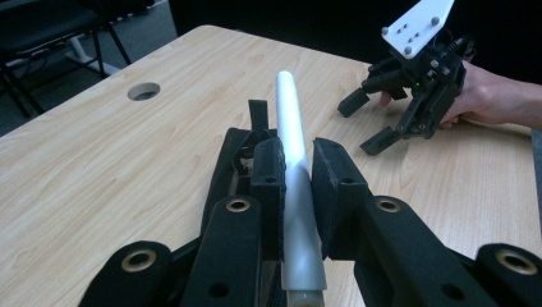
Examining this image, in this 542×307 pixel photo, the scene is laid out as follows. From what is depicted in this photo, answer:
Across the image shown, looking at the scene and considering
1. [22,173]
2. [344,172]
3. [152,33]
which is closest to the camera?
[344,172]

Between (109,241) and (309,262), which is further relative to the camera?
(109,241)

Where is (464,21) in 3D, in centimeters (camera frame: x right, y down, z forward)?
(43.3, -29.7, 61.6)

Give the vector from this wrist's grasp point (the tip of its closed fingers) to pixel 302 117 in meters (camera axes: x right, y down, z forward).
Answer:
(0.033, -0.058, 0.270)

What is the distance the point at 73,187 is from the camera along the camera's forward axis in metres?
0.306

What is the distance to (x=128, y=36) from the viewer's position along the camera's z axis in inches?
77.87

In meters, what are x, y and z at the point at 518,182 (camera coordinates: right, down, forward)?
(0.274, 0.031, 0.305)

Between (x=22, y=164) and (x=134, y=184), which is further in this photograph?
(x=22, y=164)

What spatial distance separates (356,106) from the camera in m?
0.364

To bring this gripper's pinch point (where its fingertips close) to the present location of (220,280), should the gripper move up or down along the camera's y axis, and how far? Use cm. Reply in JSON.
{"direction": "down", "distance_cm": 1.6}

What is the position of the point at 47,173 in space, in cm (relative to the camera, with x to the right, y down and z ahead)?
(-26.0, 2.3, 32.0)

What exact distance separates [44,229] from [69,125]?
0.539 ft

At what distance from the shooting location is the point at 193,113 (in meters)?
0.393

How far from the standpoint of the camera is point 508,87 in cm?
29.7

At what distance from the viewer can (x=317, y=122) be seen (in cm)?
37.6

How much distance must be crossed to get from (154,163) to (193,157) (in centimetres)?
4.7

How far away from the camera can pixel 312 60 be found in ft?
1.608

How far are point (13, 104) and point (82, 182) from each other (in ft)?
5.367

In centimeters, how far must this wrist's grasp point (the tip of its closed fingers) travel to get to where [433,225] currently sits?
22.5

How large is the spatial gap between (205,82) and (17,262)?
0.316 m

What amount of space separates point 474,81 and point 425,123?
82 millimetres

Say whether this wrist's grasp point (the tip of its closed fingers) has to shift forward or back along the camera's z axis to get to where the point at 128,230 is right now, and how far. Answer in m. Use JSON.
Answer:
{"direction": "forward", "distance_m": 0.155}

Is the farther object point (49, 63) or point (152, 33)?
point (152, 33)

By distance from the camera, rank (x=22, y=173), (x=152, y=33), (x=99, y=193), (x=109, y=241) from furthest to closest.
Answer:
(x=152, y=33) > (x=22, y=173) > (x=99, y=193) > (x=109, y=241)

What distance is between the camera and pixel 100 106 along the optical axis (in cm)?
40.7

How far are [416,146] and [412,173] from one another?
0.047 metres

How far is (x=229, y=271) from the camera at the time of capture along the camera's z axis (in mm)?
53
